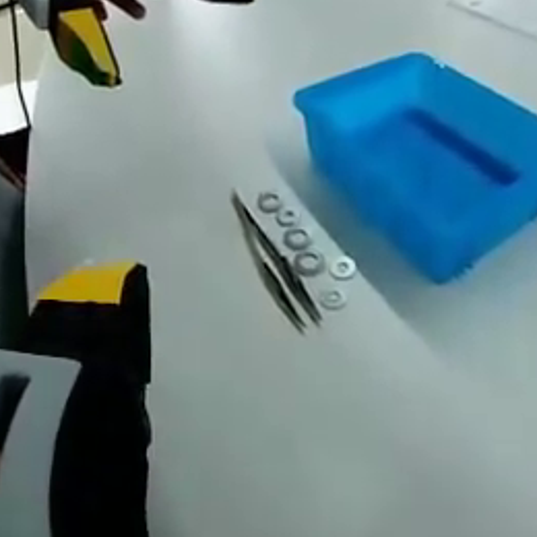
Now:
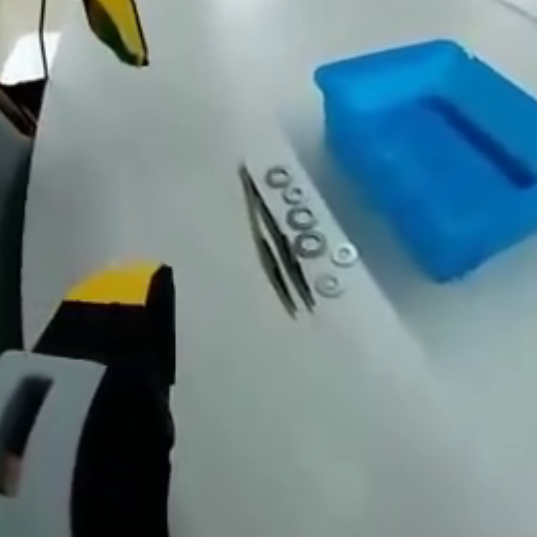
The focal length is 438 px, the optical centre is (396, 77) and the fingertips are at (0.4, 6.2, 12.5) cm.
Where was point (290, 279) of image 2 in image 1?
[295, 297]
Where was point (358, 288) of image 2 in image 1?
[360, 298]
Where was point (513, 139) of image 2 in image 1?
[492, 141]
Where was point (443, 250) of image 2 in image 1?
[438, 254]
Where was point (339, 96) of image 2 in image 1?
[321, 117]
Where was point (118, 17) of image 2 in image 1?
[87, 38]
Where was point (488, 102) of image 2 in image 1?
[464, 108]
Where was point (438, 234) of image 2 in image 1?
[432, 239]
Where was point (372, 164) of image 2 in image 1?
[361, 179]
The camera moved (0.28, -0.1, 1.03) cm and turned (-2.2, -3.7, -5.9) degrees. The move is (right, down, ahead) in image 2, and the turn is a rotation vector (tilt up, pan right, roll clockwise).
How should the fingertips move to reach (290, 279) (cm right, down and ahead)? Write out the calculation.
Same point in image 1: (295, 297)
Lens distortion: too large to triangulate
Depth by eye ≈ 21.4 cm
Right of the camera ≈ -5.8 cm
Down from the camera ≈ 10.9 cm
From the fingertips = (right, down, depth) − fingertips = (-5.8, 10.9, 21.4) − (0.4, 6.2, 12.5) = (-6.2, 4.7, 8.9) cm
If I closed now, would that point be between the fingertips? no
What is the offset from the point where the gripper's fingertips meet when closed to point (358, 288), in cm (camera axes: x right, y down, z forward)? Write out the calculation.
Same point in image 1: (360, 298)
Lens distortion: too large to triangulate
Depth by eye ≈ 21.4 cm
Right of the camera ≈ -2.1 cm
Down from the camera ≈ 11.3 cm
From the fingertips = (right, down, depth) − fingertips = (-2.1, 11.3, 21.4) − (0.4, 6.2, 12.5) = (-2.5, 5.1, 8.9) cm
If I closed now, would that point be between the fingertips? no
